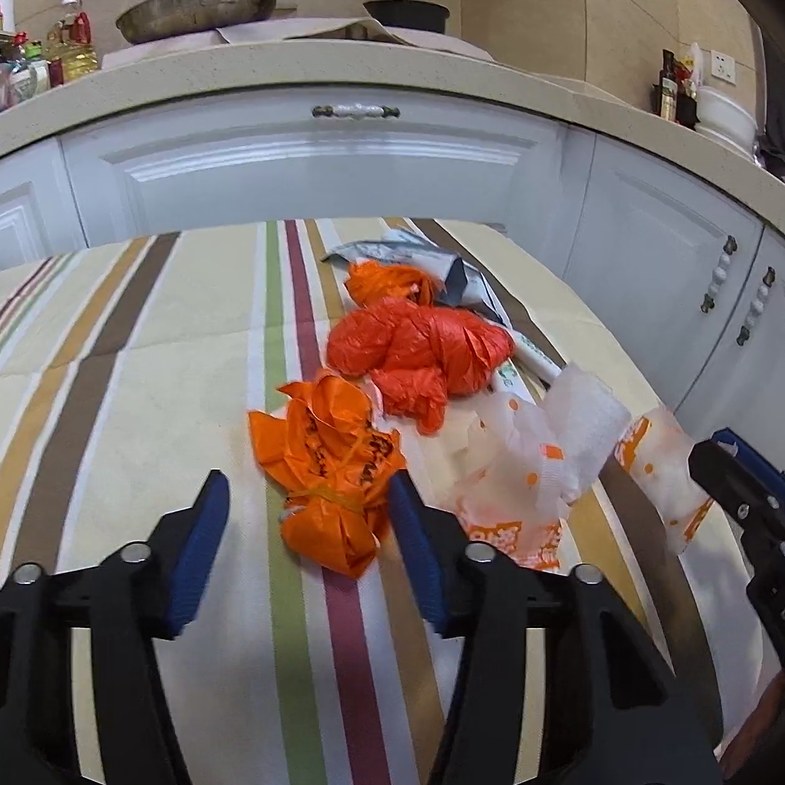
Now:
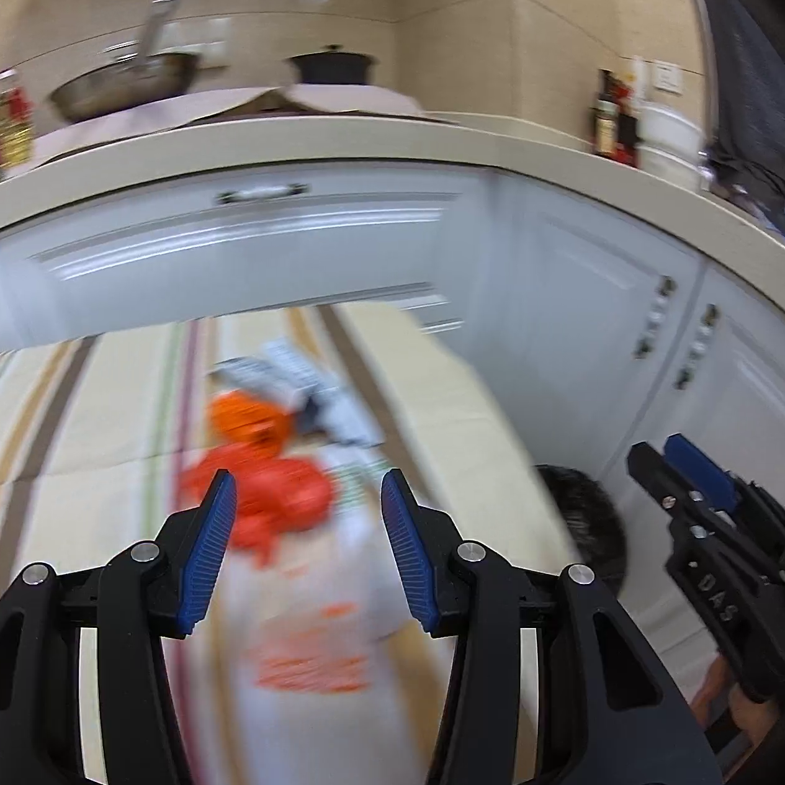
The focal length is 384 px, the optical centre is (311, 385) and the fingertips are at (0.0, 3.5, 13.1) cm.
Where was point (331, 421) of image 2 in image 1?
[477, 296]
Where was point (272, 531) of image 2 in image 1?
[439, 389]
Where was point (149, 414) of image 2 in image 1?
[258, 292]
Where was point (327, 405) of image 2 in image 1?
[469, 282]
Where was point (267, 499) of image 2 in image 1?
[433, 352]
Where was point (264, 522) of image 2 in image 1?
[431, 378]
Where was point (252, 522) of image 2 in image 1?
[419, 376]
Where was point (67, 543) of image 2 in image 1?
[163, 414]
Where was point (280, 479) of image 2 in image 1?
[450, 330]
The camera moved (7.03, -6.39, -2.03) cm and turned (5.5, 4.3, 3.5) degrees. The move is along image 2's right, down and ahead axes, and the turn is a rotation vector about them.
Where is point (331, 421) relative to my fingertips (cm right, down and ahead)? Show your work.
Match in image 1: (477, 296)
Lens distortion: too large to triangulate
Depth ≈ 25.2 cm
Right of the camera = (x − centre x) × depth / focal length = (331 − 311) × 25.2 / 384 = 1.3 cm
Down from the camera = (y − centre y) × depth / focal length = (421 − 385) × 25.2 / 384 = 2.4 cm
Offset = (right, down, depth) − fingertips = (1.3, 2.4, 25.2) − (0.0, 3.5, 13.1) = (1.3, -1.1, 12.1) cm
If I closed now, would that point be between the fingertips? no
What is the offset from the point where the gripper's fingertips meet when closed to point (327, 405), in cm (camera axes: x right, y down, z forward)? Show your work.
Match in image 1: (469, 282)
Lens distortion: too large to triangulate
Depth ≈ 26.0 cm
Right of the camera = (x − centre x) × depth / focal length = (327 − 311) × 26.0 / 384 = 1.1 cm
Down from the camera = (y − centre y) × depth / focal length = (405 − 385) × 26.0 / 384 = 1.4 cm
Offset = (right, down, depth) − fingertips = (1.1, 1.4, 26.0) − (0.0, 3.5, 13.1) = (1.1, -2.1, 12.9) cm
If I closed now, would that point be between the fingertips? no
